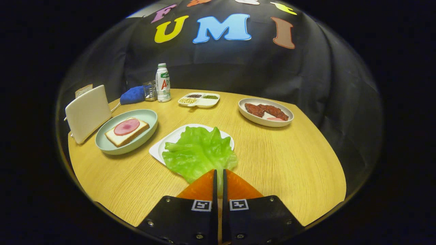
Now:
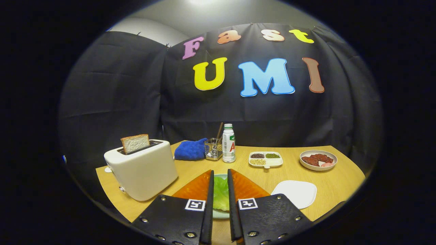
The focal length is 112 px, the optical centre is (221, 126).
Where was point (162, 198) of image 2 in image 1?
on the gripper
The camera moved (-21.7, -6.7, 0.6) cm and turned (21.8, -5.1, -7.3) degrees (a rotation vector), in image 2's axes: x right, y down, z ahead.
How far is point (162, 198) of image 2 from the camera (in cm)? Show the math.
In image 1: it moves with the camera, so can't triangulate
Depth by eye ≈ 6.0 cm
